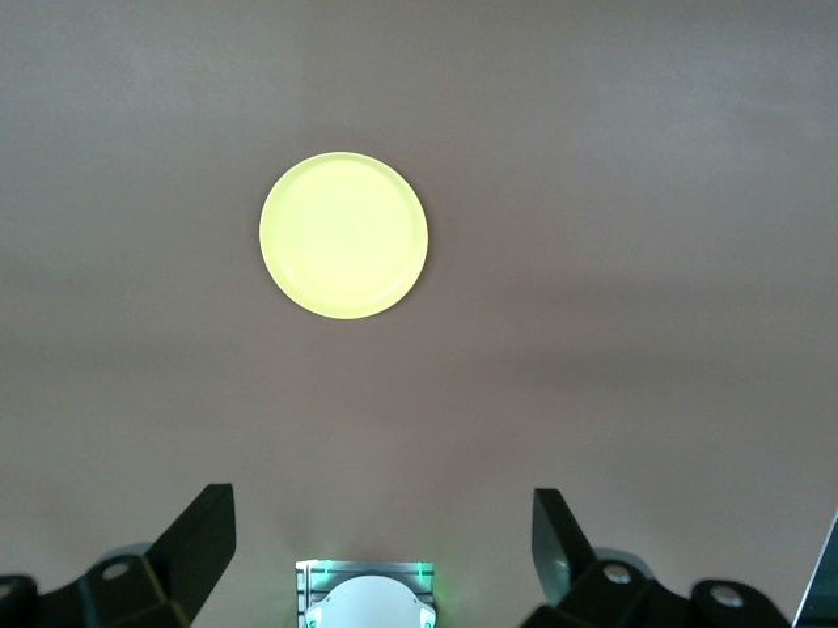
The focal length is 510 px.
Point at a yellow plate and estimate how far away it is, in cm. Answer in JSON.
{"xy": [342, 228], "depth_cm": 57.0}
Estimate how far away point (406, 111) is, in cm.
53.9
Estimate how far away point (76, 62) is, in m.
0.512
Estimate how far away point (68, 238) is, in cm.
56.3
